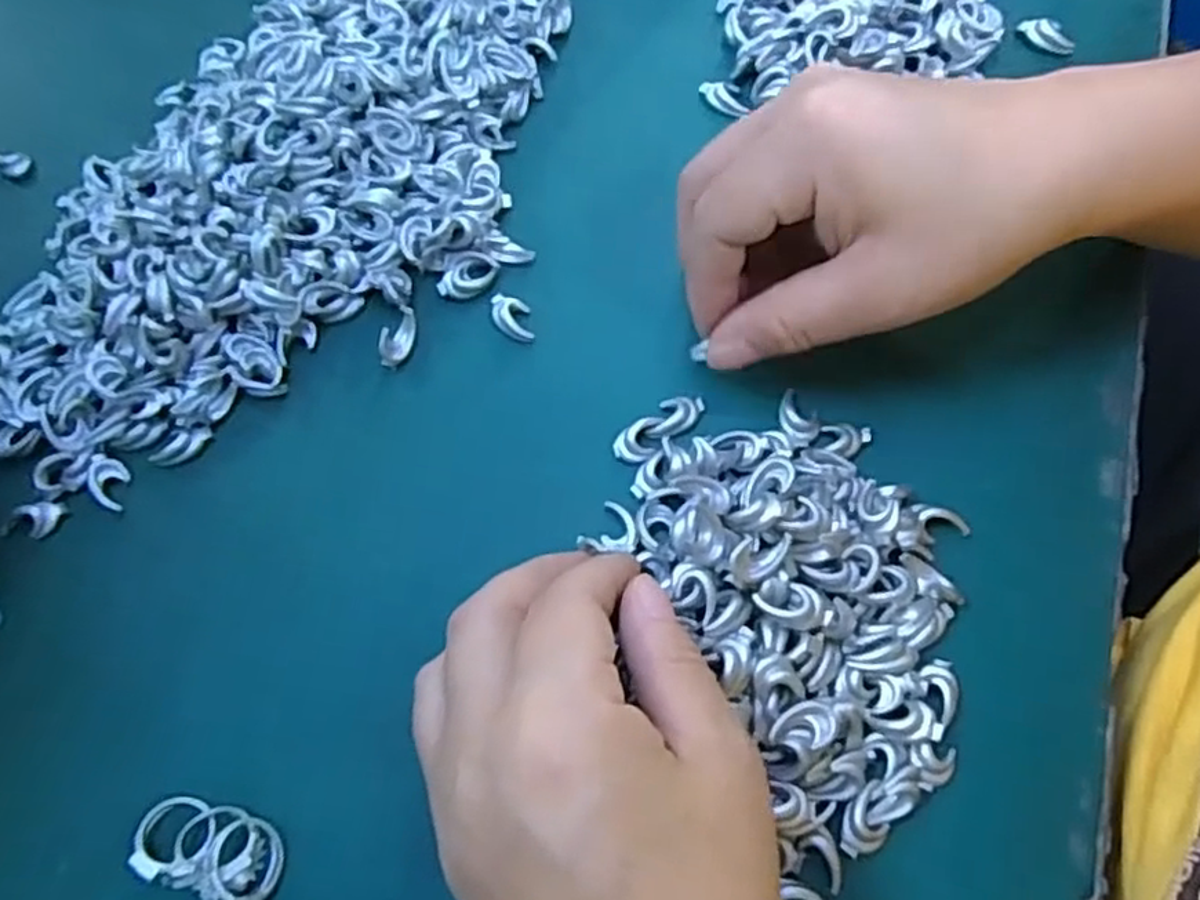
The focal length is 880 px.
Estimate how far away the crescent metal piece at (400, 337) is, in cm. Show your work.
Edges: (406, 306), (390, 368)
Actual span ≈ 2.2 cm
Span in pixels = √((406 − 390)² + (368 − 306)²) = 64 px
Depth = focal length × actual span / span in pixels = 880 × 2.2 / 64 = 30.3 cm
